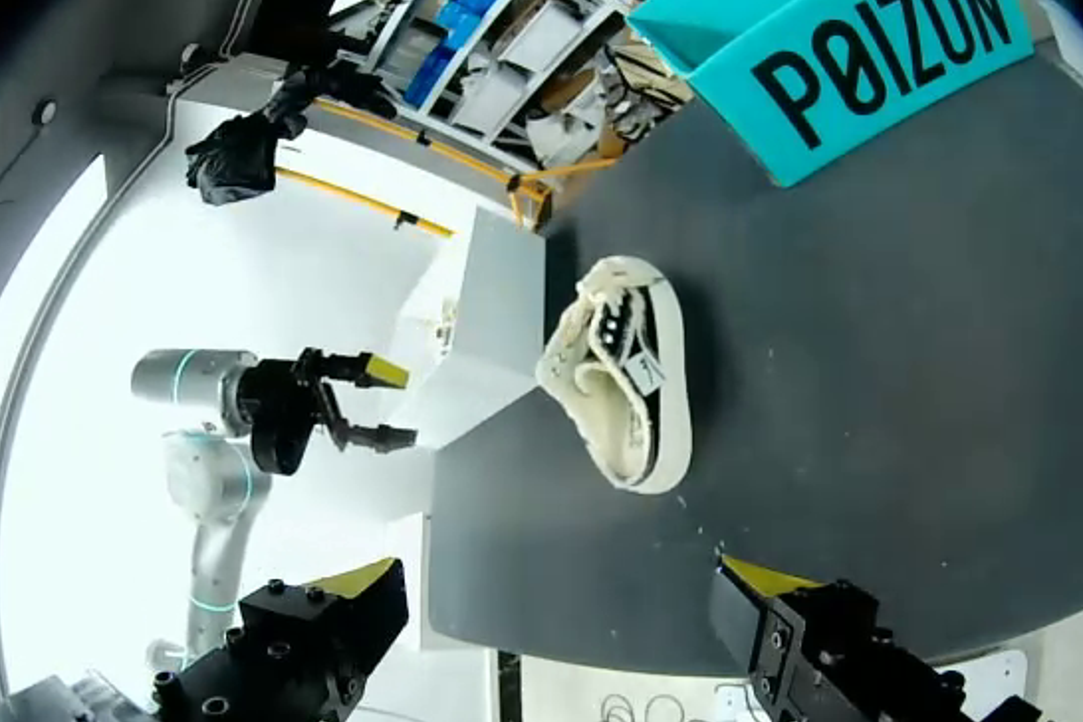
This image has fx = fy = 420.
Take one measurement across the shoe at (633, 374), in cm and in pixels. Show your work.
True size: about 13.5 cm
Opposite edges: (538, 382), (685, 371)
Apparent size = sqrt((685 - 538)^2 + (382 - 371)^2) = 147 px
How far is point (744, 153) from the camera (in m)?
0.364
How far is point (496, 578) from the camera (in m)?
0.557
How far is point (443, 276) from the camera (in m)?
0.756
